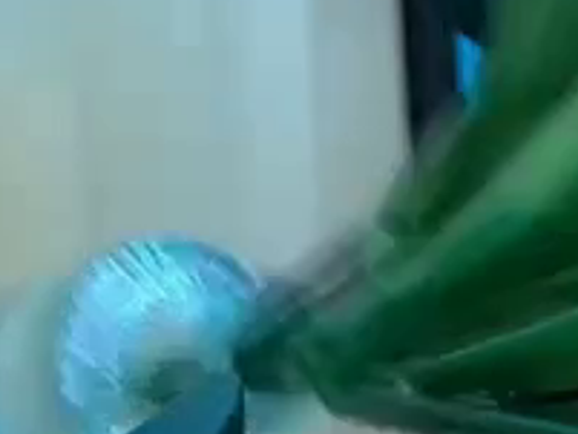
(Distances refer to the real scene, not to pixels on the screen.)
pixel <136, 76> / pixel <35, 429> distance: 13.2 cm
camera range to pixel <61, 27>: 33.0 cm
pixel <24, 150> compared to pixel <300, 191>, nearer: Pixel <24, 150>
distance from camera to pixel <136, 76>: 34.5 cm
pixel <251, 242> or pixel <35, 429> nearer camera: Pixel <35, 429>
